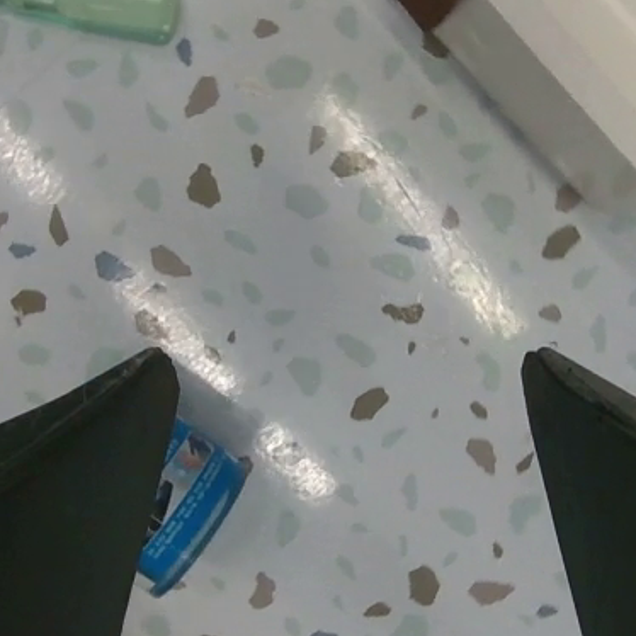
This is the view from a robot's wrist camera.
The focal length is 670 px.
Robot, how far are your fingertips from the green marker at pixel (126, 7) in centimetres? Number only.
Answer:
21.8
